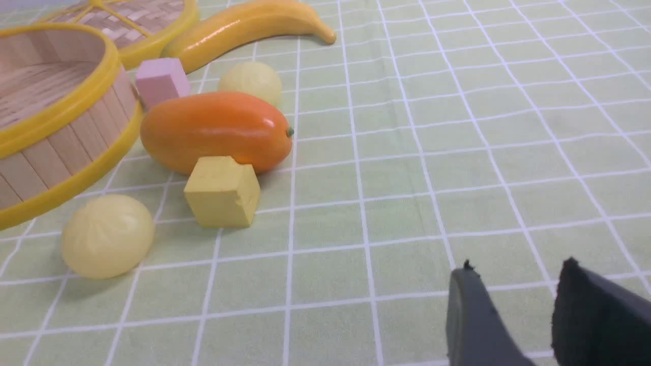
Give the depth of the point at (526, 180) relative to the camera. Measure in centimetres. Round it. It's about 32 centimetres away.
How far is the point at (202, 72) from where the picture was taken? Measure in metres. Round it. 0.50 metres from the camera.
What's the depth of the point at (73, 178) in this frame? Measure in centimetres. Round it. Approximately 36 centimetres.
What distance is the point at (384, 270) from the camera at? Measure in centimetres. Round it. That's 28 centimetres.
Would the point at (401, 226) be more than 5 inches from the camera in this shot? yes
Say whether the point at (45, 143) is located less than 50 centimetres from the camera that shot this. yes
